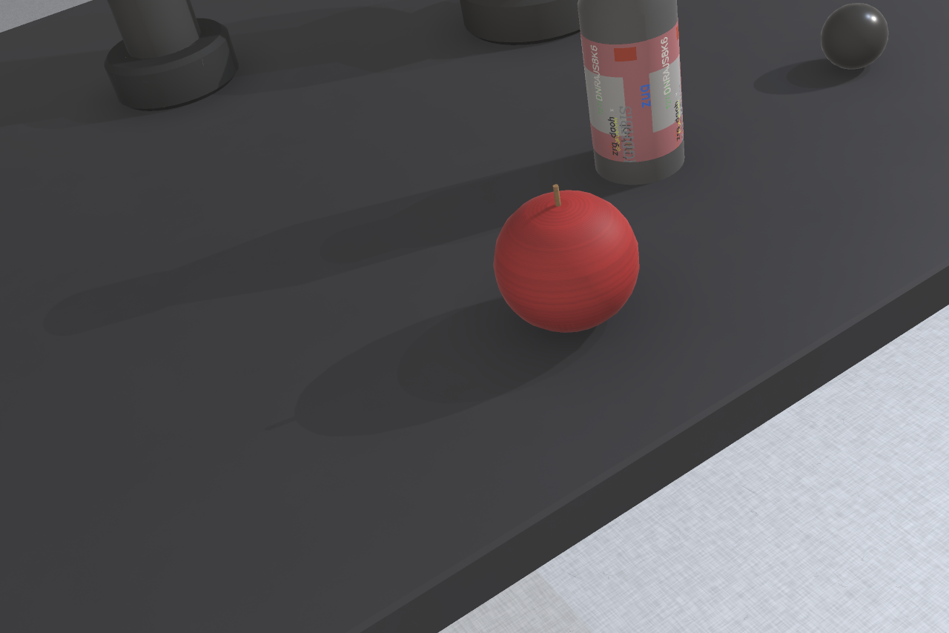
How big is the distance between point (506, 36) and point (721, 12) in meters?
0.158

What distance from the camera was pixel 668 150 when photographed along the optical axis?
579 mm

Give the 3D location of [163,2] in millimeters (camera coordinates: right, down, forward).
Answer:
(-227, -230, 755)

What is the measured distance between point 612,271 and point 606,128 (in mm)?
143

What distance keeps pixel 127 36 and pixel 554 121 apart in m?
0.339

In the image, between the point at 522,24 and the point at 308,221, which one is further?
the point at 522,24

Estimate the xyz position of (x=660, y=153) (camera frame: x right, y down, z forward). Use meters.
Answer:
(0.104, -0.091, 0.577)

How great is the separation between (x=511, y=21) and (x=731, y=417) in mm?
408

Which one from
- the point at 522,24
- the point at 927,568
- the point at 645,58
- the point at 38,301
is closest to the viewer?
the point at 645,58

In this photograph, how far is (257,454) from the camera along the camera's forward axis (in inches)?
18.26

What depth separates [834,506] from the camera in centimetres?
122.1

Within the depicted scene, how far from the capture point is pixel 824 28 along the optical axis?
64.0 centimetres

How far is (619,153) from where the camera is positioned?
578mm

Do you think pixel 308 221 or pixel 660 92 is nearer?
pixel 660 92

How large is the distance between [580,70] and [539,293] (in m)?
0.305

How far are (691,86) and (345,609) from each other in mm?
427

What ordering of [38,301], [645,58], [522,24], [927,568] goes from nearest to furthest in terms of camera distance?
[645,58] → [38,301] → [522,24] → [927,568]

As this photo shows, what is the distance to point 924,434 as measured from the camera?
1.284m

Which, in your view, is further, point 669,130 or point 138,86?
point 138,86

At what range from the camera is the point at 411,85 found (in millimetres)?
742

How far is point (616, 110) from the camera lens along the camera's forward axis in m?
0.562

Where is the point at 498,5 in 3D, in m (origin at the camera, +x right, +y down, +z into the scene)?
(0.017, -0.226, 0.749)

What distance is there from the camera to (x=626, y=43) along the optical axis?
0.536 meters
